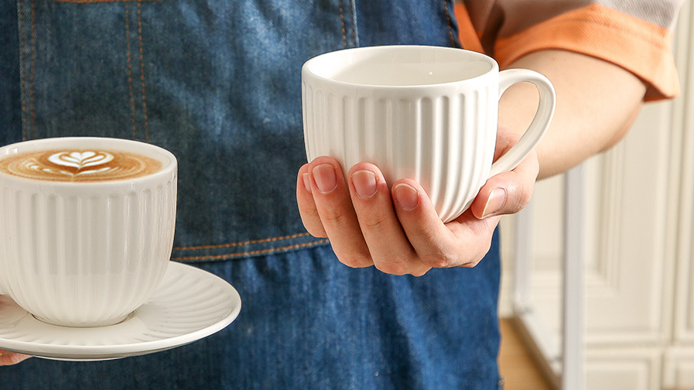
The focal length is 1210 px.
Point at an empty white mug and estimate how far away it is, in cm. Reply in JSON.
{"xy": [417, 115], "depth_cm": 54.4}
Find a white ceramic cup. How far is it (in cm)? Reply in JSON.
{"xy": [68, 233], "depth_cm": 56.5}
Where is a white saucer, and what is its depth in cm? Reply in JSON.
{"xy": [129, 337], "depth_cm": 58.6}
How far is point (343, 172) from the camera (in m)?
0.57
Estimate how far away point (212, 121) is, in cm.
69.4
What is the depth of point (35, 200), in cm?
56.0
